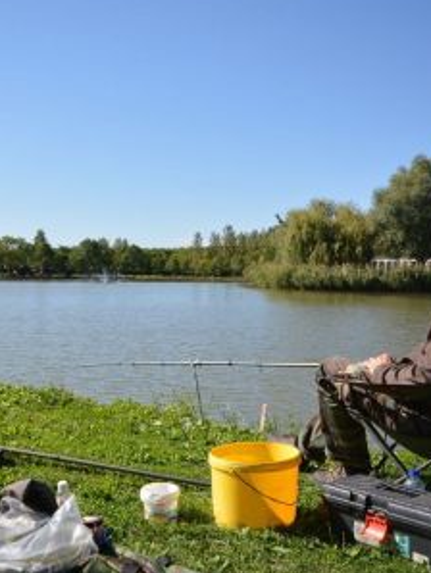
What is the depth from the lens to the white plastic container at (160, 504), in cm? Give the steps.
Edges: (139, 497), (180, 497)
True size across the view ≈ 21.7 cm
Size in pixels = 180 − 139 = 41 px
Focal length ≈ 700 px
Distance from the camera = focal length × true size / size in pixels = 700 × 21.7 / 41 = 370.5 cm
